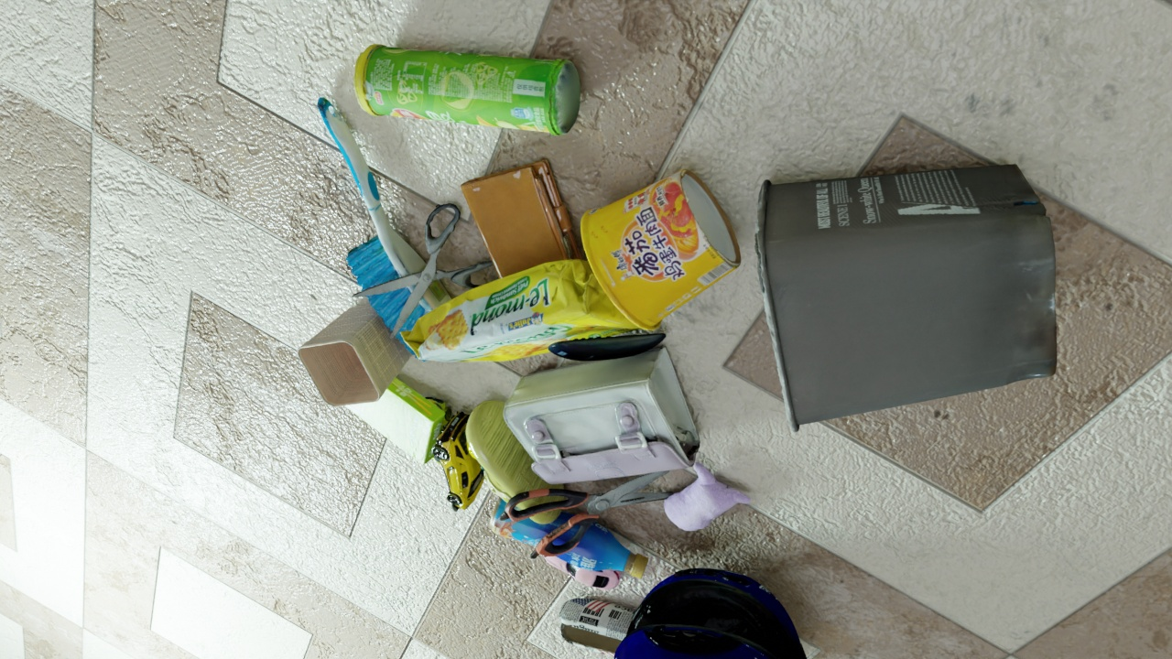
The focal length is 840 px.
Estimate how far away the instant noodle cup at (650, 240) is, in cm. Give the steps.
Edge pixels: (597, 281), (726, 216)
True span parallel to the image plane ~ 14.1 cm
Apparent span = sqrt((726 - 597)**2 + (281 - 216)**2) = 144 px
Distance from the camera = focal length * true span / apparent span = 840 * 14.1 / 144 = 82.2 cm
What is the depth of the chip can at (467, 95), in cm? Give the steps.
Edge pixels: (355, 81), (580, 98)
True span parallel to the image plane ~ 22.4 cm
Apparent span = sqrt((580 - 355)**2 + (98 - 81)**2) = 226 px
Distance from the camera = focal length * true span / apparent span = 840 * 22.4 / 226 = 83.3 cm
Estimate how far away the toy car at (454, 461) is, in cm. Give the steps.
Edge pixels: (447, 422), (468, 506)
True span parallel to the image plane ~ 11.7 cm
Apparent span = sqrt((468 - 447)**2 + (506 - 422)**2) = 87 px
Distance from the camera = focal length * true span / apparent span = 840 * 11.7 / 87 = 113.0 cm
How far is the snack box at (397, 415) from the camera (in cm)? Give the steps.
Edge pixels: (348, 405), (425, 462)
True span parallel to the image plane ~ 12.8 cm
Apparent span = sqrt((425 - 348)**2 + (462 - 405)**2) = 96 px
Distance from the camera = focal length * true span / apparent span = 840 * 12.8 / 96 = 112.0 cm
